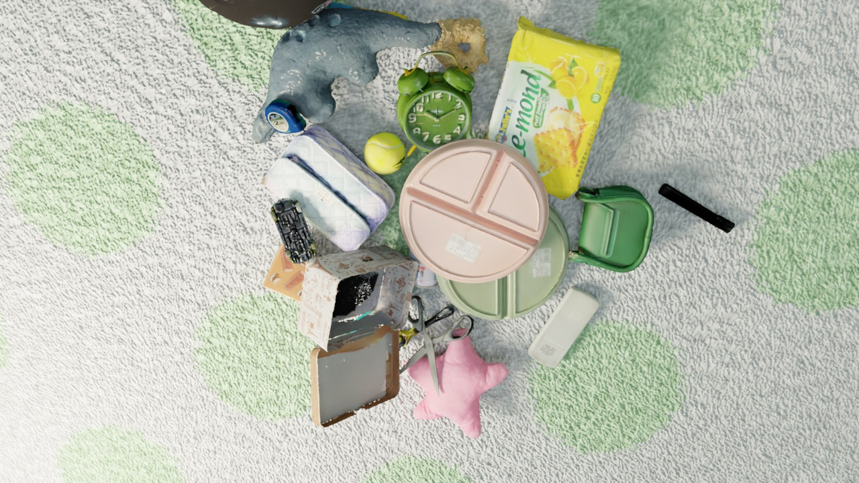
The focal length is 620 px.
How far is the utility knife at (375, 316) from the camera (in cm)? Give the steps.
Edges: (333, 311), (409, 311)
Real span across the view ≈ 13.4 cm
Apparent span = 409 − 333 = 76 px
Distance from the camera = focal length × real span / apparent span = 620 × 13.4 / 76 = 109.3 cm
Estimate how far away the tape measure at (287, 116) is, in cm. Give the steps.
Edges: (273, 100), (300, 132)
Real span across the view ≈ 6.2 cm
Apparent span = √((300 − 273)² + (132 − 100)²) = 42 px
Distance from the camera = focal length × real span / apparent span = 620 × 6.2 / 42 = 91.5 cm
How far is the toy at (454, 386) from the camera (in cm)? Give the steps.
Edges: (468, 336), (430, 419)
Real span across the view ≈ 16.1 cm
Apparent span = √((468 − 430)² + (419 − 336)²) = 91 px
Distance from the camera = focal length × real span / apparent span = 620 × 16.1 / 91 = 109.7 cm
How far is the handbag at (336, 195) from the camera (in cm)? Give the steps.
Edges: (283, 151), (378, 226)
Real span across the view ≈ 19.3 cm
Apparent span = √((378 − 283)² + (226 − 151)²) = 121 px
Distance from the camera = focal length × real span / apparent span = 620 × 19.3 / 121 = 98.9 cm
